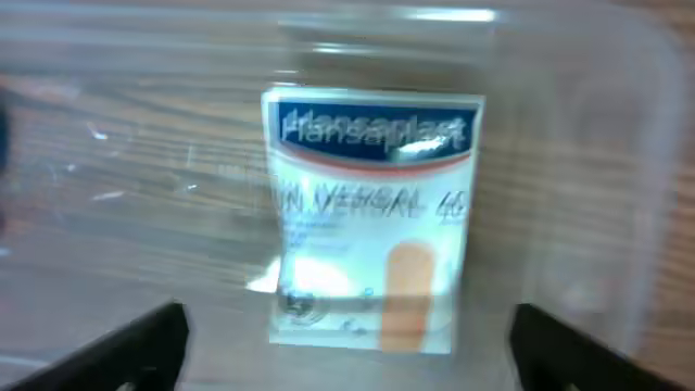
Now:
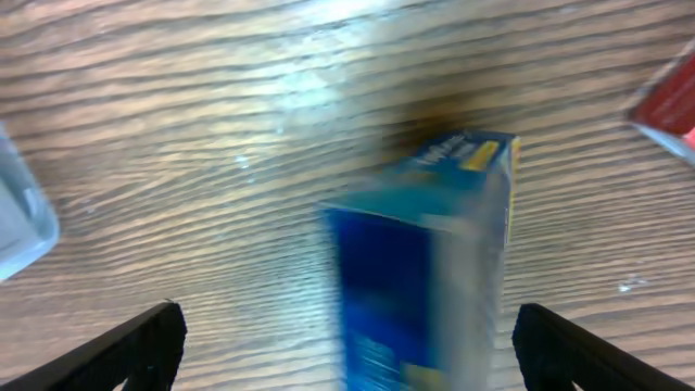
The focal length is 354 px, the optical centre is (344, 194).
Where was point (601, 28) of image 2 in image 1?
out of view
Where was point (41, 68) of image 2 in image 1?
[531, 182]
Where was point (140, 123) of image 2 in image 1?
[584, 247]
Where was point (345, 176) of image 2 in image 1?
out of view
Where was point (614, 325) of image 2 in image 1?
out of view
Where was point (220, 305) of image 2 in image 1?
out of view
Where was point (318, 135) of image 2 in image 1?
out of view
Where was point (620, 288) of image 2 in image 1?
out of view
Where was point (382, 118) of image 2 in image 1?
out of view
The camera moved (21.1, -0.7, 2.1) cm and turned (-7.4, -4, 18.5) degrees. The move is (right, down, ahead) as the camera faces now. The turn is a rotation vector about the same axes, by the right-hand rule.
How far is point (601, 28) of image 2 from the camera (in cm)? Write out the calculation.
In image 1: out of view, so can't triangulate
Depth by eye ≈ 11.6 cm
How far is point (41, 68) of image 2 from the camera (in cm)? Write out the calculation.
In image 1: (531, 182)
Lens distortion: small
With the camera's turn undone = (531, 182) rotated by (7.4, 4, -18.5) degrees = (546, 68)
Shift in x = 546 - 41 = 505 px
Pixels from centre = 546 - 344 = 202 px
Depth = (focal length * move right - pixels from centre * move ahead) / shift = (354 * 21.1 - 202 * 2.1) / 505 = (7469.4 - 424.2) / 505 = 7045.2 / 505 = 14.0 cm
